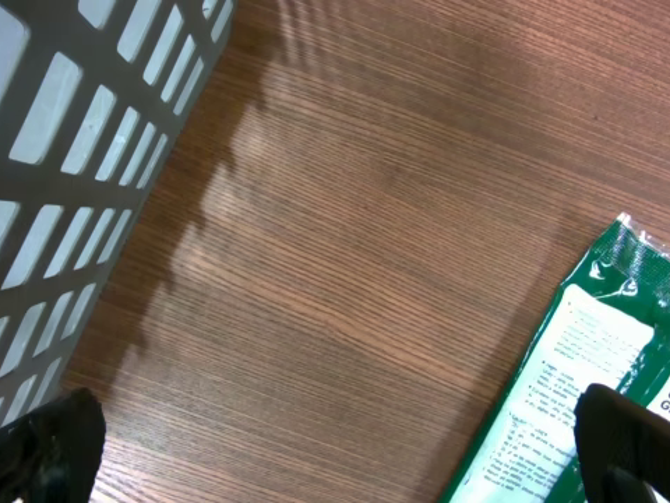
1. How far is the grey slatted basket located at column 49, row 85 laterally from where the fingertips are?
0.065 meters left.
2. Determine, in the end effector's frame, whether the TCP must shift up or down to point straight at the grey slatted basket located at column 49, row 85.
Up.
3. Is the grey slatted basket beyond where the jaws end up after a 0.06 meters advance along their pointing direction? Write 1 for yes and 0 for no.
0
